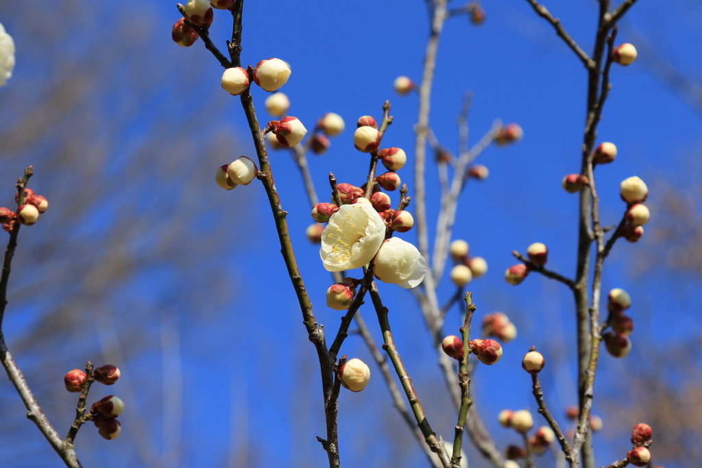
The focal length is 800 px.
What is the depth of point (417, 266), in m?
0.261
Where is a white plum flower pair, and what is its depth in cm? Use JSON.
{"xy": [369, 244], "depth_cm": 25.4}
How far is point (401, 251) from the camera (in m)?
0.255
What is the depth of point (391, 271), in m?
0.255
